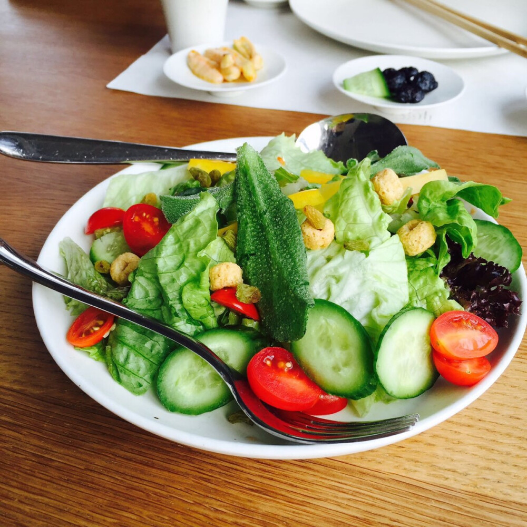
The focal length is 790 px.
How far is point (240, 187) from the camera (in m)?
0.377
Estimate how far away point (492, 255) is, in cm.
38.3
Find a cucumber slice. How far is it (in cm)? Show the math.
Pixel: (200, 376)
Opposite edges: (162, 403), (257, 331)
Apparent span = sqrt((257 - 162)**2 + (403 - 331)**2) = 119 px
Physical span ~ 5.1 cm
Distance = focal length * physical span / apparent span = 790 * 5.1 / 119 = 33.9 cm
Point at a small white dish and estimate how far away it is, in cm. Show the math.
Pixel: (397, 62)
Opposite edges: (333, 74), (464, 86)
Apparent span = sqrt((464 - 333)**2 + (86 - 74)**2) = 132 px
Physical span ~ 9.5 cm
Distance = focal length * physical span / apparent span = 790 * 9.5 / 132 = 56.9 cm
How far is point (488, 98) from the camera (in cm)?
57.3
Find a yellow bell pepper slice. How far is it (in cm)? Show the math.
Pixel: (212, 165)
Opposite edges: (188, 163), (235, 167)
Apparent span = sqrt((235 - 188)**2 + (167 - 163)**2) = 47 px
Physical span ~ 2.5 cm
Distance = focal length * physical span / apparent span = 790 * 2.5 / 47 = 42.0 cm
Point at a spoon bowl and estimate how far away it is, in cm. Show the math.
Pixel: (351, 136)
Opposite edges: (296, 140), (402, 134)
Apparent span = sqrt((402 - 296)**2 + (140 - 134)**2) = 106 px
Physical span ~ 6.5 cm
Distance = focal length * physical span / apparent span = 790 * 6.5 / 106 = 48.4 cm
